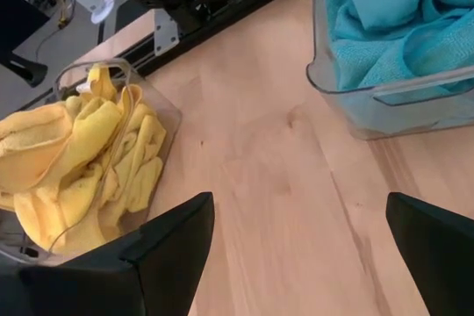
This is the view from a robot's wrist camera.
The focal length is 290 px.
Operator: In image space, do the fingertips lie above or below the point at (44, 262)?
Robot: above
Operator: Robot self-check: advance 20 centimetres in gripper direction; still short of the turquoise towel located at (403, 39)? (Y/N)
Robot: N
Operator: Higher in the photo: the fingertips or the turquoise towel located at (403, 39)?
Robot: the turquoise towel located at (403, 39)
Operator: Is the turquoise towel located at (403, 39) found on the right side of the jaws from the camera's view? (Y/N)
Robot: Y
